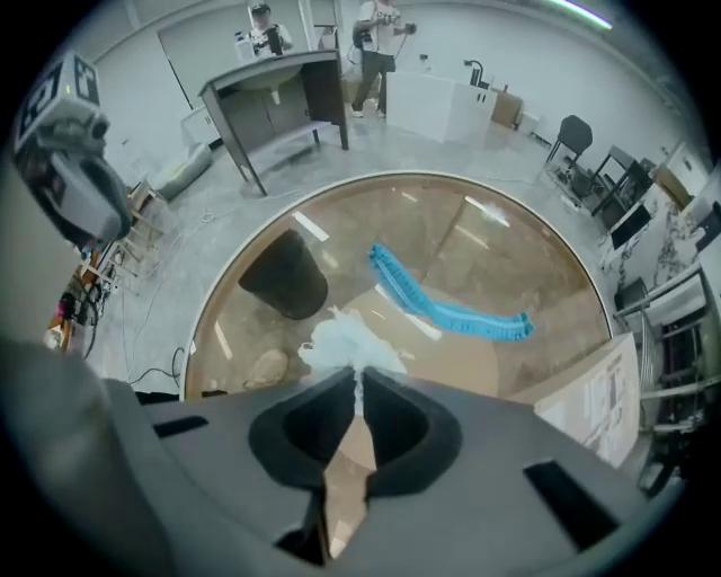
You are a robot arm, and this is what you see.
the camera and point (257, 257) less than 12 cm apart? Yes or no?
no
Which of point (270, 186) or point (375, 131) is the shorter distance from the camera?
Point (270, 186), I think.
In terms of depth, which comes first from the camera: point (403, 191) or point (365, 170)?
Point (403, 191), I think.
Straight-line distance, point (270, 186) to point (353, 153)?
Estimated: 64.3 cm.
